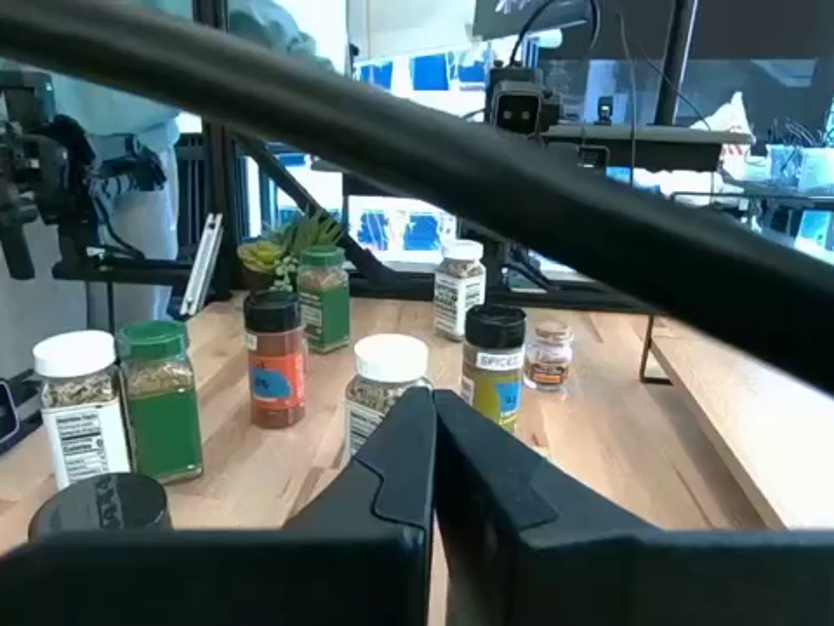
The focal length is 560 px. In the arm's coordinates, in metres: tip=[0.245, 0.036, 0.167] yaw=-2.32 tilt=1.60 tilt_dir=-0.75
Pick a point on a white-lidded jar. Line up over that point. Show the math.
White-lidded jar: pixel (73, 355)
Going straight down, the gripper lands: below the picture
Error right in the picture ≈ -0.190 m
Error up in the picture ≈ 0.210 m
Picture right, in the arm's axes = (cos(yaw), sin(yaw)) = (cos(-2.32), sin(-2.32)) = (-0.681, -0.732)
Picture up, in the arm's axes = (-sin(yaw), cos(yaw)) = (0.732, -0.681)
Move = error right · picture right + error up · picture up = -0.190 · (-0.681, -0.732) + 0.210 · (0.732, -0.681) = (0.283, -0.004) m
Target = tip + move = (0.245, 0.036) + (0.283, -0.004) = (0.528, 0.032) m
Length of the move = √(0.283² + (-0.004)²) = 0.283 m
Lined up before moving (within 0.02 m)? 0.283 ≥ 0.02, so no
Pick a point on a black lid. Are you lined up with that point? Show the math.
Black lid: pixel (494, 322)
Going straight down, the gripper lands: below the picture
Error right in the picture ≈ 0.072 m
Error up in the picture ≈ 0.276 m
Picture right, in the arm's axes = (cos(yaw), sin(yaw)) = (cos(-2.32), sin(-2.32)) = (-0.681, -0.732)
Picture up, in the arm's axes = (-sin(yaw), cos(yaw)) = (0.732, -0.681)
Move = error right · picture right + error up · picture up = 0.072 · (-0.681, -0.732) + 0.276 · (0.732, -0.681) = (0.153, -0.241) m
Target = tip + move = (0.245, 0.036) + (0.153, -0.241) = (0.398, -0.205) m
Length of the move = √(0.153² + (-0.241)²) = 0.285 m
Lined up (within 0.02 m)? 0.285 ≥ 0.02, so no
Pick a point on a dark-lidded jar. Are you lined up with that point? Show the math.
Dark-lidded jar: pixel (273, 320)
Going straight down, the gripper lands: below the picture
Error right in the picture ≈ -0.088 m
Error up in the picture ≈ 0.307 m
Picture right, in the arm's axes = (cos(yaw), sin(yaw)) = (cos(-2.32), sin(-2.32)) = (-0.681, -0.732)
Picture up, in the arm's axes = (-sin(yaw), cos(yaw)) = (0.732, -0.681)
Move = error right · picture right + error up · picture up = -0.088 · (-0.681, -0.732) + 0.307 · (0.732, -0.681) = (0.285, -0.145) m
Target = tip + move = (0.245, 0.036) + (0.285, -0.145) = (0.530, -0.109) m
Length of the move = √(0.285² + (-0.145)²) = 0.320 m
Lined up (within 0.02 m)? 0.320 ≥ 0.02, so no
